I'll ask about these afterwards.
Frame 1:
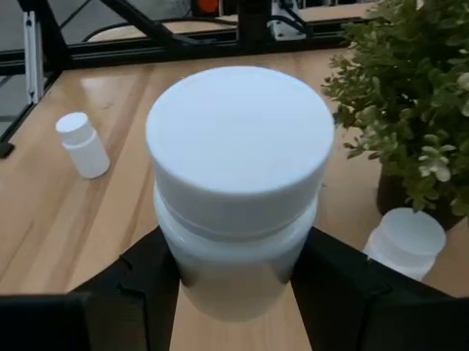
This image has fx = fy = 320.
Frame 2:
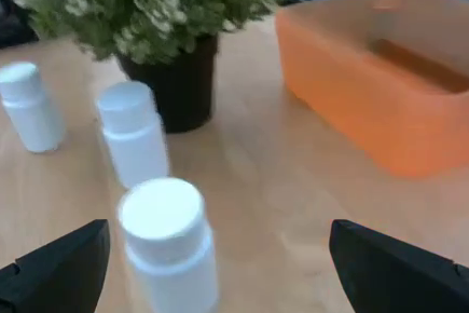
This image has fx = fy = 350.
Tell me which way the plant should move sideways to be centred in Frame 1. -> Left
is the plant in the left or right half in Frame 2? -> Left
